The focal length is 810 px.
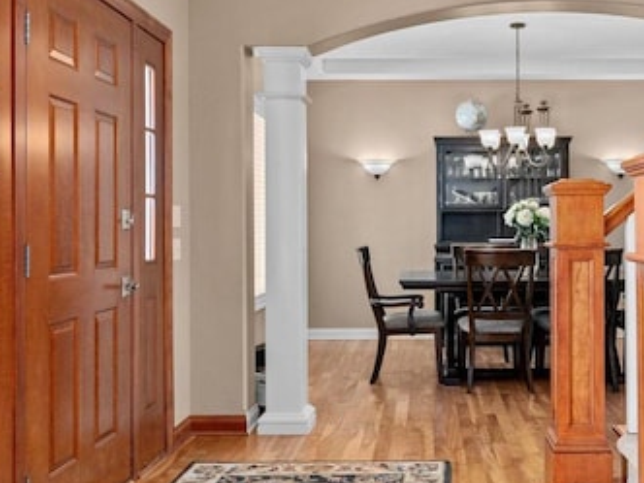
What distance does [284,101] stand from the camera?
176 inches

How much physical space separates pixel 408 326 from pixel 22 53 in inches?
140

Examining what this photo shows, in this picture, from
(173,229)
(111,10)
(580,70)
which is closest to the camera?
(111,10)

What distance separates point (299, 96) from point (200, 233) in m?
0.91

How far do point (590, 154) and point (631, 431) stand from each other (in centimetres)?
586

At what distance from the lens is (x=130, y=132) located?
145 inches

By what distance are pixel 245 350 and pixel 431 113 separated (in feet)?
14.1

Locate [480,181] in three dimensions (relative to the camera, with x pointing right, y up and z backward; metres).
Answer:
(1.57, 0.60, -7.96)

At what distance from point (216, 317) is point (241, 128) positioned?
1.01 m

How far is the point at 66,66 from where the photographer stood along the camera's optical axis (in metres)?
3.10

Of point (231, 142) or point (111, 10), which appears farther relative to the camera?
point (231, 142)

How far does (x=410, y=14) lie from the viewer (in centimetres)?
435

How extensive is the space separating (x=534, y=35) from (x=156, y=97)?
370 cm

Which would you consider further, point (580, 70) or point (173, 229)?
point (580, 70)

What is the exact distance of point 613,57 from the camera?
735 centimetres

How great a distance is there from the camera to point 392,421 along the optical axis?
4646 mm

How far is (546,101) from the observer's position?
793 centimetres

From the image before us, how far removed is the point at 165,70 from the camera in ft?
13.6

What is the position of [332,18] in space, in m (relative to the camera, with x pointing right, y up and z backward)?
(0.06, 1.20, -4.39)

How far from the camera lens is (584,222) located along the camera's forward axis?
8.53 ft

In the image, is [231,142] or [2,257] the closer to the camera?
[2,257]

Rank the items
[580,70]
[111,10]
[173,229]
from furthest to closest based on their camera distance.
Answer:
1. [580,70]
2. [173,229]
3. [111,10]

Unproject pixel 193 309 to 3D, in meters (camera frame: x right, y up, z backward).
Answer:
(-0.67, -0.36, -4.46)
